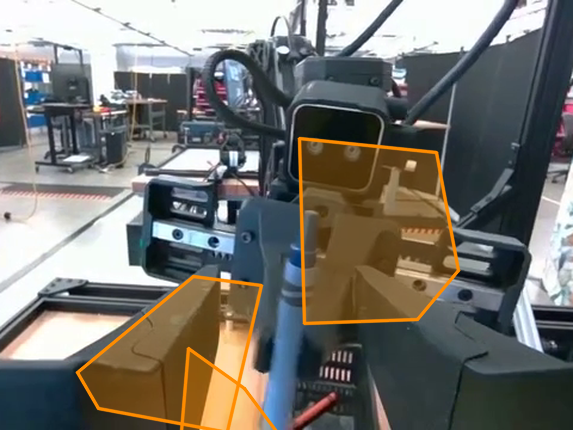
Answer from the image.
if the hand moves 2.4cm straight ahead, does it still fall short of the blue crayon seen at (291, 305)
No.
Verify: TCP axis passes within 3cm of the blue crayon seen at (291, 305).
Yes.
